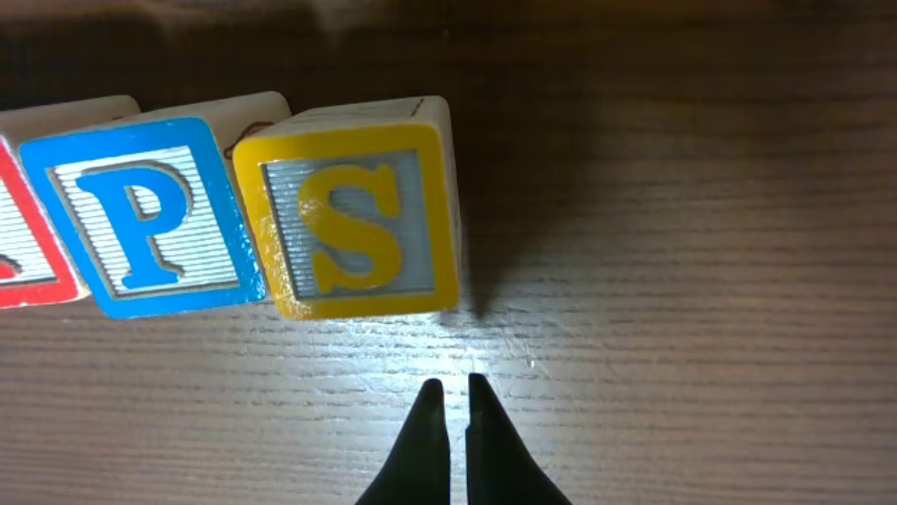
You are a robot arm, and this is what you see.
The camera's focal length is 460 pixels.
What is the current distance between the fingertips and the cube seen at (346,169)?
Approx. 0.057 m.

